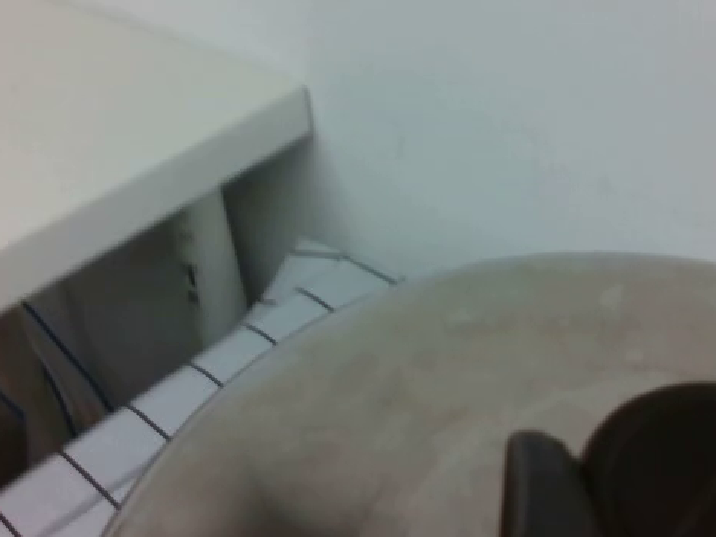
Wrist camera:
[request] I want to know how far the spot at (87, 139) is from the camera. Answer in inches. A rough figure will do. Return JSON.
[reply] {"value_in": 23}
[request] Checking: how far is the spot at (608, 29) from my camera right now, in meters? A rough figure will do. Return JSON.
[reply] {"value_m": 0.42}
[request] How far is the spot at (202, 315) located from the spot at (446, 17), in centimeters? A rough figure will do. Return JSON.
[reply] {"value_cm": 32}
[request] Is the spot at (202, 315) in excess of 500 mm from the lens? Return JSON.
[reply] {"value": true}
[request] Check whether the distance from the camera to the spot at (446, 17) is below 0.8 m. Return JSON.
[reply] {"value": true}
